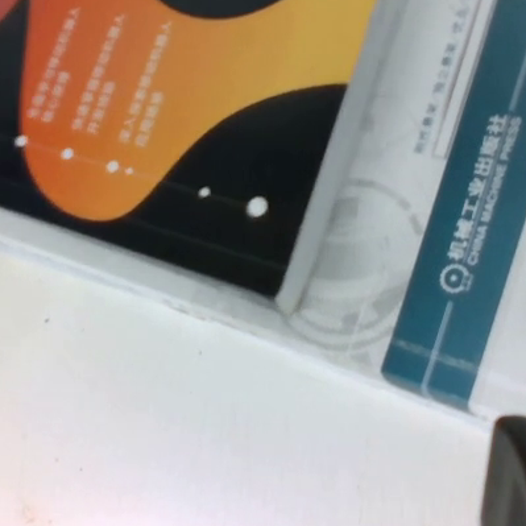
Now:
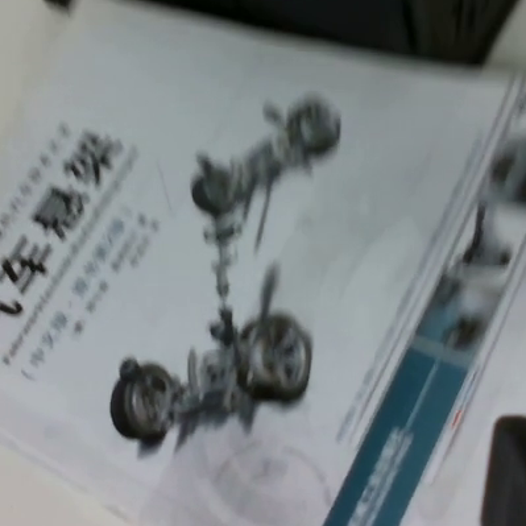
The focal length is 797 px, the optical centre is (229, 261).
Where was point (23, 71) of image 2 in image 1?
out of view
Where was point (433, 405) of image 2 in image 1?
out of view
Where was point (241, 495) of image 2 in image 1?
[308, 250]
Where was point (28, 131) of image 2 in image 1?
out of view
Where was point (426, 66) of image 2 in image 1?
out of view
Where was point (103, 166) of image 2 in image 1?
out of view
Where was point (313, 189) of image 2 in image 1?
out of view
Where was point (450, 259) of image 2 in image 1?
out of view
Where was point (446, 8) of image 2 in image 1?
out of view
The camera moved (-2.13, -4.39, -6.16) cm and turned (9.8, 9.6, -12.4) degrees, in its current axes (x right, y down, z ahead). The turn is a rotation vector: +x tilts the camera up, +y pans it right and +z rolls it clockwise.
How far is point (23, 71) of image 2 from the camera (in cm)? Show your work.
Match in image 1: out of view, so can't triangulate
Depth by eye ≈ 44.6 cm
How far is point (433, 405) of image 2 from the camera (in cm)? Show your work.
Match in image 1: out of view, so can't triangulate
Depth by eye ≈ 25.2 cm
